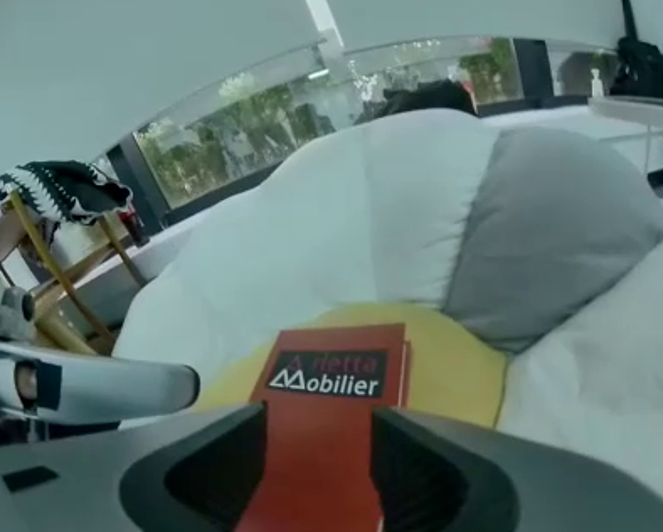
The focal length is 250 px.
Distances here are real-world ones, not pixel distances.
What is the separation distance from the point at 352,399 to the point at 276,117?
96.0cm

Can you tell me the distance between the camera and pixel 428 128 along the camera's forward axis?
15.42 inches

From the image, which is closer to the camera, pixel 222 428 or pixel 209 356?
pixel 222 428

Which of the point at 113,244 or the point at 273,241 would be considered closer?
the point at 273,241

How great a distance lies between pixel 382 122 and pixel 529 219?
0.329 meters

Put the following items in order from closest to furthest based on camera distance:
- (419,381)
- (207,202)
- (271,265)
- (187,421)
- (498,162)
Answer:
(187,421)
(419,381)
(498,162)
(271,265)
(207,202)

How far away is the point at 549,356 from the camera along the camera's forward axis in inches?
7.83

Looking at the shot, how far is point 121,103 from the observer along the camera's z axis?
61.9cm

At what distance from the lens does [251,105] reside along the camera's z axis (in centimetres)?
82.8

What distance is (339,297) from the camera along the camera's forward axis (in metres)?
0.449

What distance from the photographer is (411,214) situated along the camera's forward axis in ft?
1.273

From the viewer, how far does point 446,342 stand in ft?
0.970

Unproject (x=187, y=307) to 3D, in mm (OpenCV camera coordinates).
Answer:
(-268, 75, 428)

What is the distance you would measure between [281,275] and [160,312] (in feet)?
0.784

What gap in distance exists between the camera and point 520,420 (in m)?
0.171

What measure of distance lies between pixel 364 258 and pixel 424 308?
135 mm

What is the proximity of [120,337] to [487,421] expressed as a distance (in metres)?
0.551

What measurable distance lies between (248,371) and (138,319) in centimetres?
23.7

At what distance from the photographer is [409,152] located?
399mm

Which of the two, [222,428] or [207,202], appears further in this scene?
[207,202]

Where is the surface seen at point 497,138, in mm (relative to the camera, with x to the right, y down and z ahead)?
(258, -201, 336)

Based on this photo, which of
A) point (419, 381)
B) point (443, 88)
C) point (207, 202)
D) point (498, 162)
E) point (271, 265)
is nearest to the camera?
point (419, 381)

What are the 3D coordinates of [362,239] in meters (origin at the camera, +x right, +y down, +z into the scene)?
(0.055, -0.046, 0.442)
